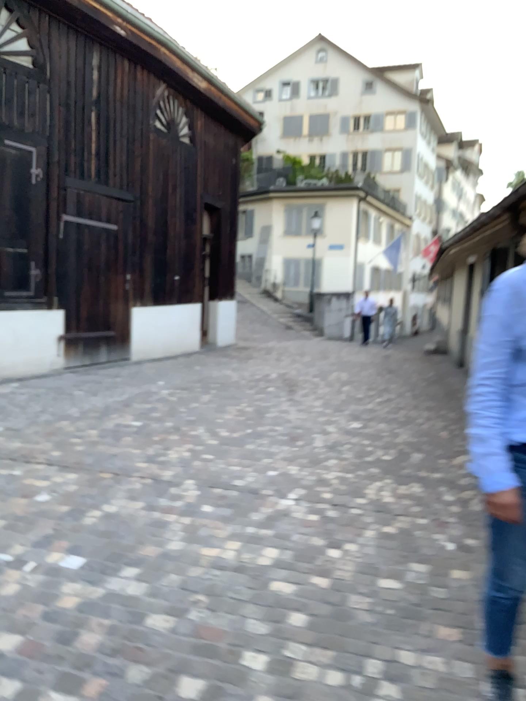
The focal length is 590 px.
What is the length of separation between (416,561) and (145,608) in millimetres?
1278

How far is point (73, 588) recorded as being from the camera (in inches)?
97.4

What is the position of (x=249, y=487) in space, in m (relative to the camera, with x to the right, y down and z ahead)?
(-0.08, 0.92, 3.73)

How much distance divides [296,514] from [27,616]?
151 centimetres

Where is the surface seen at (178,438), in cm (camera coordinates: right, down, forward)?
(-68, 78, 482)

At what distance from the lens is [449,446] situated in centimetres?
478

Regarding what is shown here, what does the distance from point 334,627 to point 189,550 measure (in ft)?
2.86

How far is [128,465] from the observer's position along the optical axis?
4.08 meters

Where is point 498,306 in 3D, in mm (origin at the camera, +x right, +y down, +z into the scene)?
(651, -99, 1624)

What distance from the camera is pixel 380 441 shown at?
4.88 m

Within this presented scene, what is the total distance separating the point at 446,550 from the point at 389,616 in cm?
71

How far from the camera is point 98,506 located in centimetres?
334

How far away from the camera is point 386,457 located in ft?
14.5

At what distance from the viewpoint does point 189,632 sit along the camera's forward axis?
2.20m

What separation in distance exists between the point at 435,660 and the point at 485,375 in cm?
113

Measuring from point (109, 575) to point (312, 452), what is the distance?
2.22m

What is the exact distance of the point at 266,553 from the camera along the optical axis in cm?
284

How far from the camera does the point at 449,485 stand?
3.87 metres
